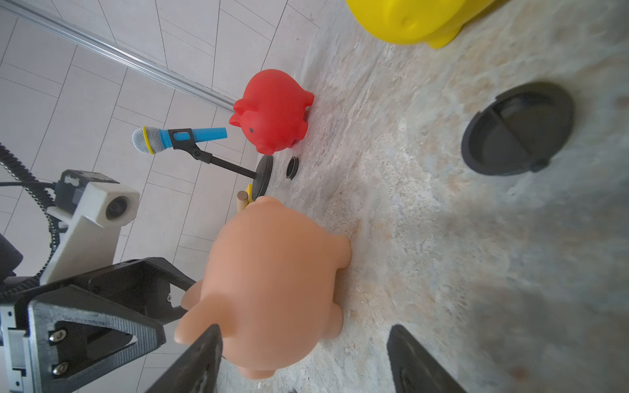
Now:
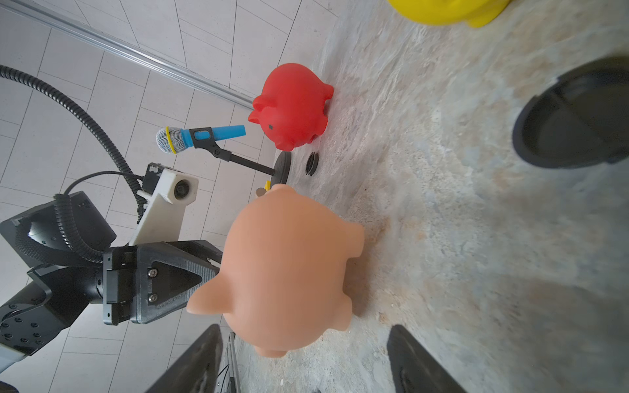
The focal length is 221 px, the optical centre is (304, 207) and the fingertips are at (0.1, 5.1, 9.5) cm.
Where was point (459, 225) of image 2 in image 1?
[419, 226]
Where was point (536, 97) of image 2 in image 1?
[480, 113]
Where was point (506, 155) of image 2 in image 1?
[458, 163]
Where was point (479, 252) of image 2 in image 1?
[435, 250]
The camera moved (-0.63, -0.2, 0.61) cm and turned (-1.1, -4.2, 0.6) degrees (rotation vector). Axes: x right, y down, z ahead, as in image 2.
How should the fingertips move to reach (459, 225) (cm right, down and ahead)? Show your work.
Same point in image 1: (419, 226)
Lens distortion: small, but non-square pixels can throw off triangulation
Depth by eye ~ 12.0 cm
Right of the camera = (x - centre x) * depth / focal length = (459 - 304) * 12.0 / 221 = 8.4 cm
Down from the camera = (y - centre y) * depth / focal length = (225 - 207) * 12.0 / 221 = 1.0 cm
From the fingertips = (right, down, depth) - fingertips = (8.4, 1.0, 12.0) - (0.1, 5.1, 9.5) = (8.3, -4.1, 2.5) cm
Between the fingers? no
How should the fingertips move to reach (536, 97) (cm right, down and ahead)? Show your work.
Same point in image 1: (480, 113)
Lens distortion: small
Corrected for the turn = (480, 113) rotated by (1.1, 4.2, -0.6) degrees = (509, 100)
Shift in x = 509 - 536 = -27 px
Pixels from centre = 509 - 304 = 205 px
Depth = (focal length * move right - pixels from centre * move ahead) / shift = (221 * (-0.63) - 205 * 0.61) / (-27) = (-139.23 - 125.05) / (-27) = -264.28 / (-27) = 9.8 cm
Right of the camera ~ 10.3 cm
Down from the camera ~ -4.6 cm
From the fingertips = (right, down, depth) - fingertips = (10.3, -4.6, 9.8) - (0.1, 5.1, 9.5) = (10.2, -9.7, 0.3) cm
Between the fingers? no
